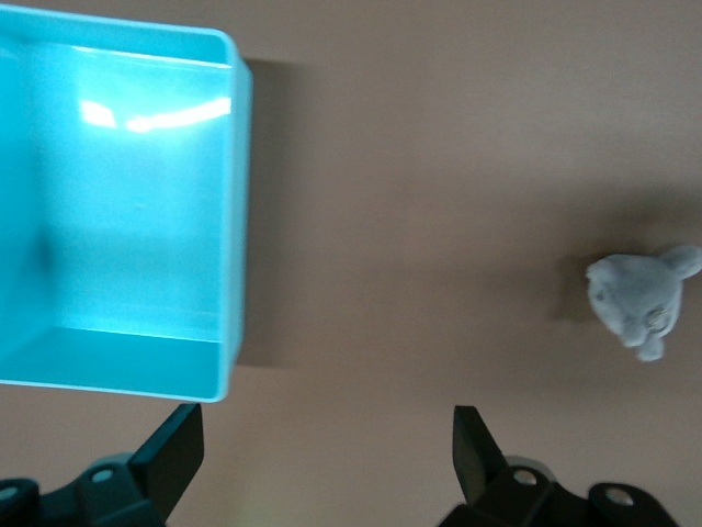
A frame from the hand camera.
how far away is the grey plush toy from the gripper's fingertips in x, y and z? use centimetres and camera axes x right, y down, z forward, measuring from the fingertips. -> (28.6, -3.9, 25.0)
